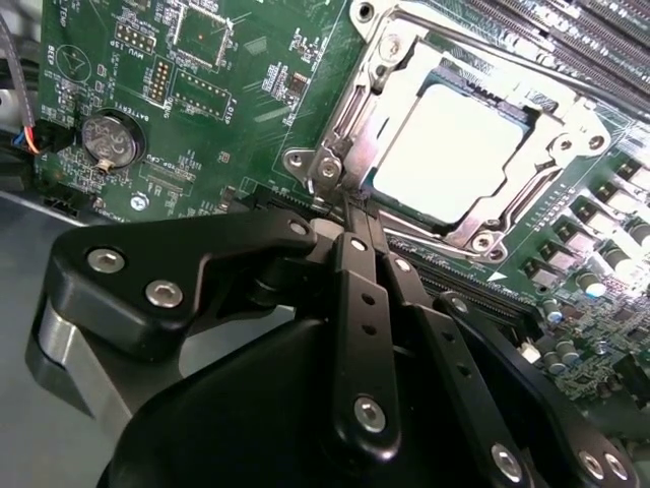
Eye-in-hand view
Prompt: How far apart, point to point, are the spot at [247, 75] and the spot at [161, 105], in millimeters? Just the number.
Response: 35

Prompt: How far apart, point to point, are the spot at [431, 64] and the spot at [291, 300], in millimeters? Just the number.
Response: 85

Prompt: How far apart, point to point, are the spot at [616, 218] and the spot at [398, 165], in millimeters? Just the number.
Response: 90

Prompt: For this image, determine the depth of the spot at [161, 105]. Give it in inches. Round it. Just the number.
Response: 6

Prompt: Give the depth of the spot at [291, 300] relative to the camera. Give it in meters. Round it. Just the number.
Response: 0.11

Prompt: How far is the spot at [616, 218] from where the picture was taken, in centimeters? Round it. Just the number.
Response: 16

